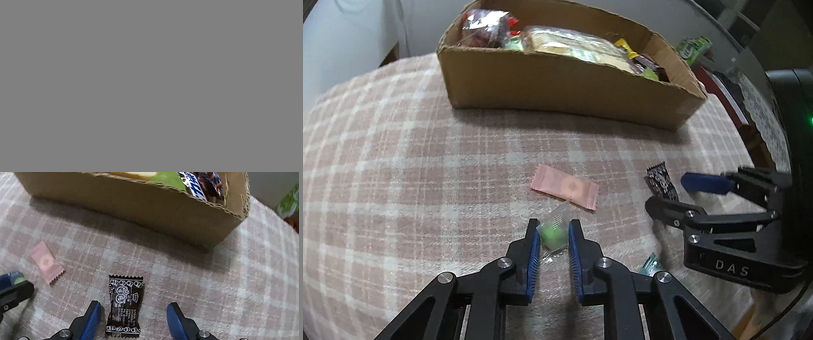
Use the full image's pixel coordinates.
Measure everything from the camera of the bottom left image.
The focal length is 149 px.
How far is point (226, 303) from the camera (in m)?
0.121
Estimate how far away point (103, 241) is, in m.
0.142
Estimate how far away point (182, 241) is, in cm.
14.0
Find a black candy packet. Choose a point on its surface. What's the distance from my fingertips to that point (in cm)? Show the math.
Where the fingertips would meet: pixel (133, 308), depth: about 12.9 cm
Black candy packet: pixel (124, 305), depth: about 11.5 cm
Forward = object depth - fingertip depth = 11.5 - 12.9 = -1.4 cm
Right of the fingertips: about -0.7 cm
Down from the fingertips: about -0.6 cm
Distance = sqrt(forward^2 + right^2 + down^2) = sqrt((-1.4)^2 + (-0.7)^2 + (-0.6)^2) = 1.7 cm
